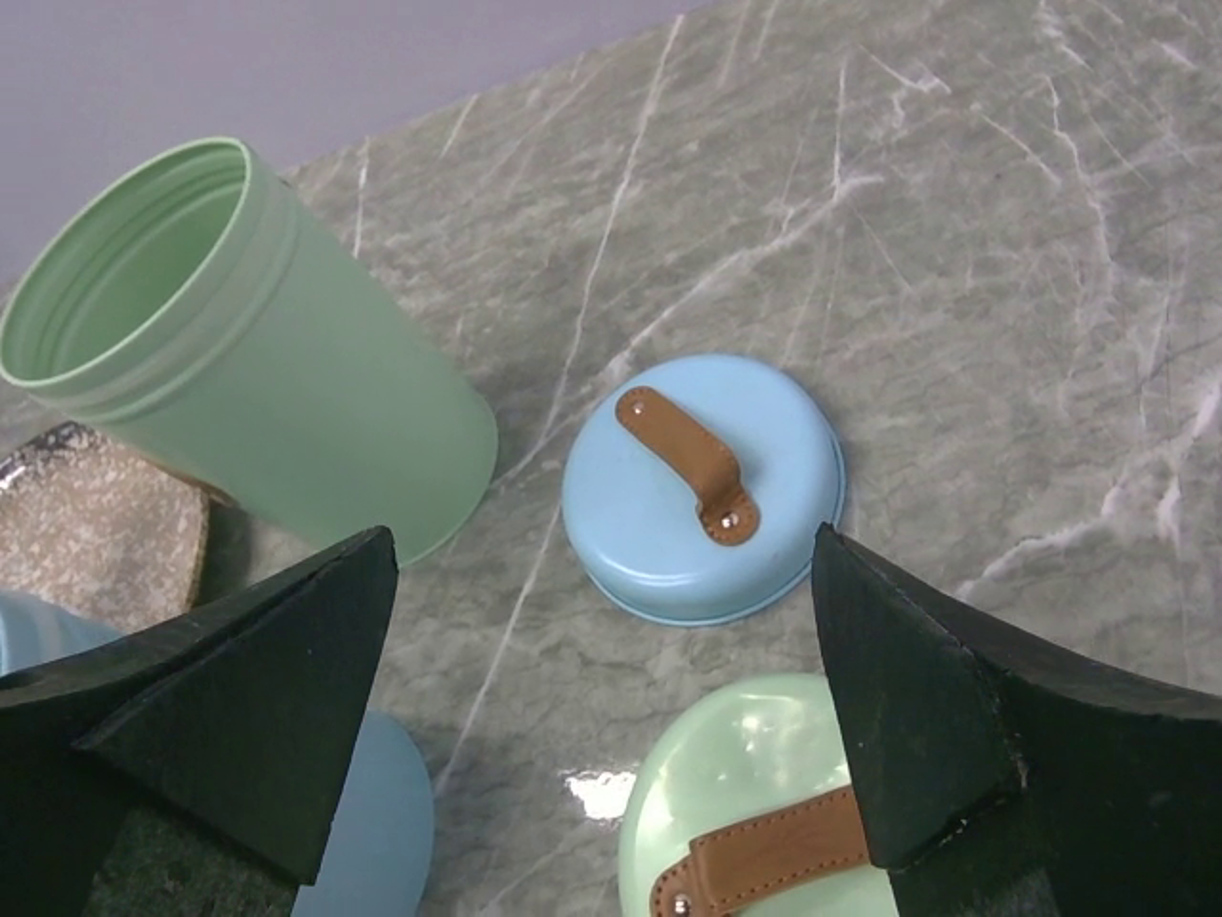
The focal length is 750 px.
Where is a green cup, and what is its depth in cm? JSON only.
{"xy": [197, 323], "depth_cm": 22.2}
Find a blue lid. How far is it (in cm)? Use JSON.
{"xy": [638, 535], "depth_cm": 27.3}
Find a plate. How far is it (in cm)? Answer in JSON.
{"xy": [104, 535], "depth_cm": 41.8}
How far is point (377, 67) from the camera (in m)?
0.51
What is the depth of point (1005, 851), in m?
0.07
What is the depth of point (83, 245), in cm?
27.4
